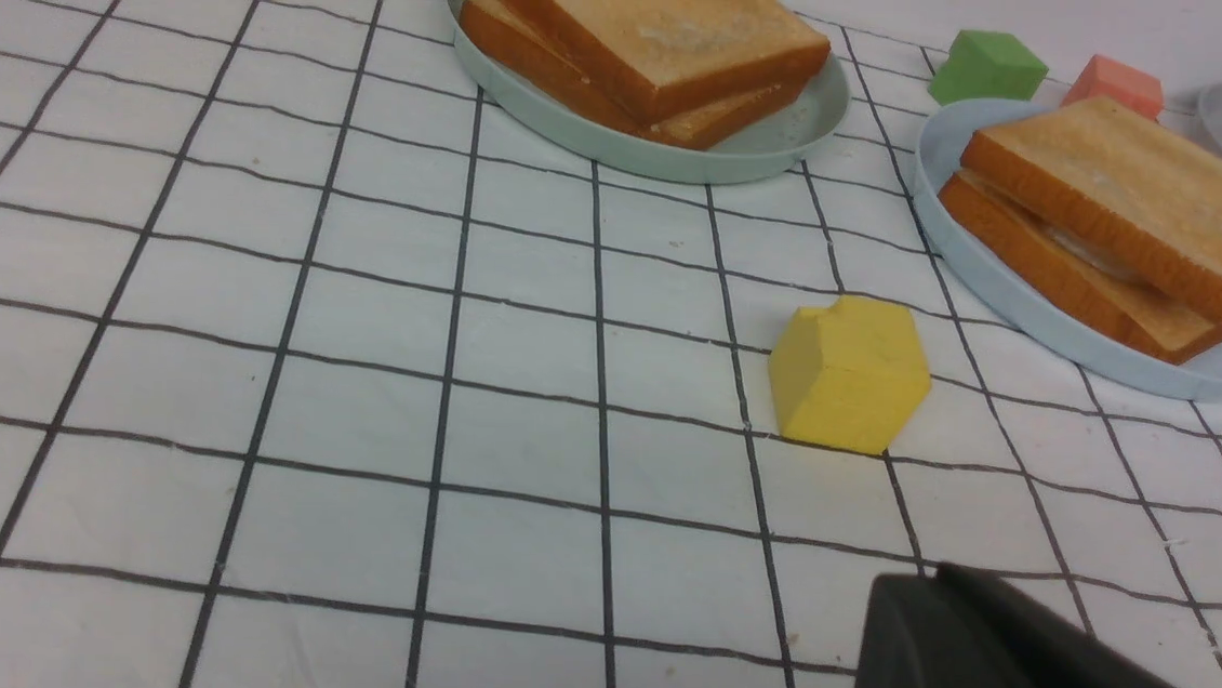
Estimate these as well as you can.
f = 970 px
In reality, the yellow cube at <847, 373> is 5.1 cm wide.
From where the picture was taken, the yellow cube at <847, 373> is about 28.4 cm away.
